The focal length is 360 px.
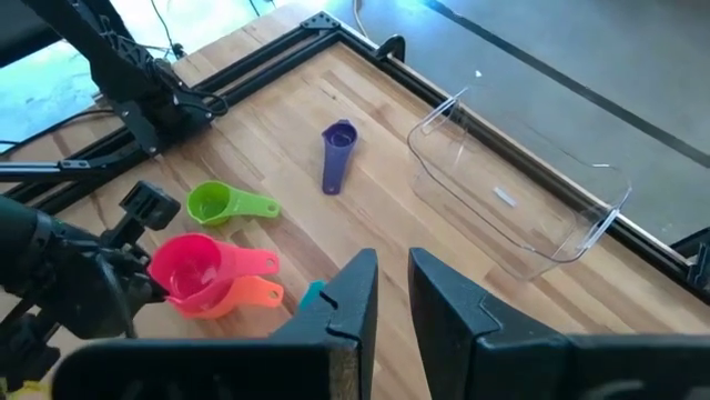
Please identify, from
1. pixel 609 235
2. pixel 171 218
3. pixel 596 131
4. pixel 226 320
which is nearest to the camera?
pixel 171 218

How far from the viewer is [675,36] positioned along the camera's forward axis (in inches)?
79.44

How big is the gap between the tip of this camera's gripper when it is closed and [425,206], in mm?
450

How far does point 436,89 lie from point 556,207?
0.948 feet

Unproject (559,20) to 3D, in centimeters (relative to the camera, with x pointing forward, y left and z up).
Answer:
(212.8, -117.8, 107.8)

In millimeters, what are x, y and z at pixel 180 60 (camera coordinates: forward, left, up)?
(724, 367, 285)

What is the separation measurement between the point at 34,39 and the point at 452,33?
195.3 centimetres

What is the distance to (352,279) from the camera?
0.267ft

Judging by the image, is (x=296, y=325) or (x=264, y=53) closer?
(x=296, y=325)

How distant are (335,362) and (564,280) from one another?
0.538 meters

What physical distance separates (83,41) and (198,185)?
23.5 cm

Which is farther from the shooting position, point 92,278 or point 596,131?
point 596,131

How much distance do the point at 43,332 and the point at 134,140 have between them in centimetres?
42.9

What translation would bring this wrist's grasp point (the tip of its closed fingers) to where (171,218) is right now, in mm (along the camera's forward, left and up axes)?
(226, 188, 3)

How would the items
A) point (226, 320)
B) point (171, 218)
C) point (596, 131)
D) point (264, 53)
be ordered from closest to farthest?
point (171, 218) → point (226, 320) → point (264, 53) → point (596, 131)

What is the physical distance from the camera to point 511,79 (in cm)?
191.1

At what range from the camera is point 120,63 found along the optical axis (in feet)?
1.546

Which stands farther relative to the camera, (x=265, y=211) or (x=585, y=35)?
(x=585, y=35)

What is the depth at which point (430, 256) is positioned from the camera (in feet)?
0.325

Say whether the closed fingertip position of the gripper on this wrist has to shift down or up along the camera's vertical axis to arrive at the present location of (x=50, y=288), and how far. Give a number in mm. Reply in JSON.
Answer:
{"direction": "down", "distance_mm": 47}

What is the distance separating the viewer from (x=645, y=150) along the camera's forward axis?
164.9 cm

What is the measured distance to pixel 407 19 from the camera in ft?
7.230

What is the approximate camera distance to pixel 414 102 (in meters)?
0.655

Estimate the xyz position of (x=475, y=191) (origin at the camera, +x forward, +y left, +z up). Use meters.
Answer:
(0.559, -0.176, 0.016)

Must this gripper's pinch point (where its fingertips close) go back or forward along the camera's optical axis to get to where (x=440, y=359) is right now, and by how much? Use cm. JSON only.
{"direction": "back", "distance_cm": 3.2}

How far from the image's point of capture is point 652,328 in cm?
45.3

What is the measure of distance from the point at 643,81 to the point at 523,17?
75.7cm
